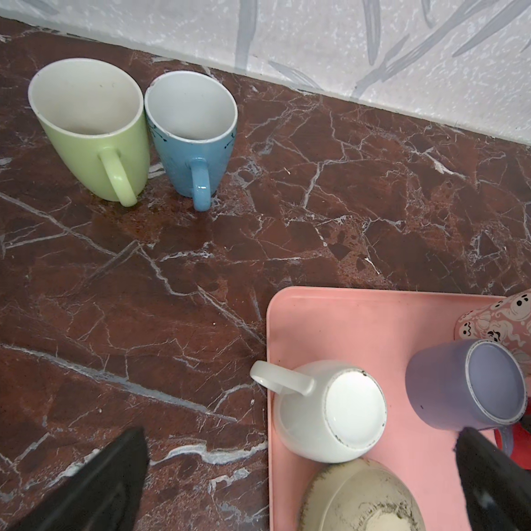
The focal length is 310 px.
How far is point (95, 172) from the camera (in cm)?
27.5
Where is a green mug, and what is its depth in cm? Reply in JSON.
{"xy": [83, 95], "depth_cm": 28.6}
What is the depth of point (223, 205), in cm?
37.5
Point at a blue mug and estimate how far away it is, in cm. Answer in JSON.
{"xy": [189, 103], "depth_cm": 32.0}
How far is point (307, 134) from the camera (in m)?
0.461
